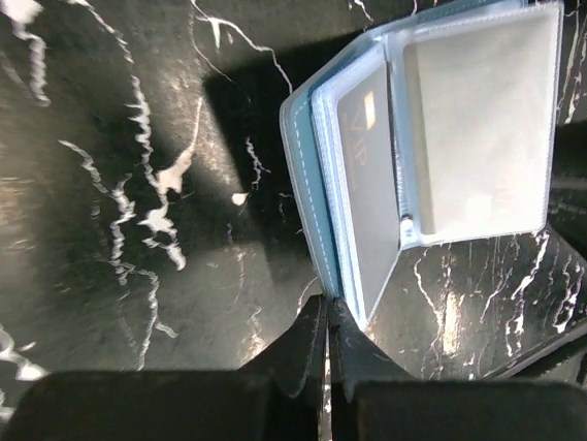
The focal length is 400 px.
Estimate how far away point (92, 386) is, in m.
0.033
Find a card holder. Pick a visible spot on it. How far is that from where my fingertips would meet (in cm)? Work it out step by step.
Where the fingertips would meet: at (326, 304), depth ~ 14.9 cm
Card holder: at (418, 136), depth ~ 16.4 cm
Forward = object depth - fingertip depth = 16.4 - 14.9 = 1.5 cm
Right of the fingertips ~ 3.7 cm
Down from the fingertips ~ -6.6 cm
Straight-line distance = sqrt(forward**2 + right**2 + down**2) = sqrt(1.5**2 + 3.7**2 + (-6.6)**2) = 7.7 cm
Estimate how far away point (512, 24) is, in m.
0.138
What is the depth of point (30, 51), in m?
0.111
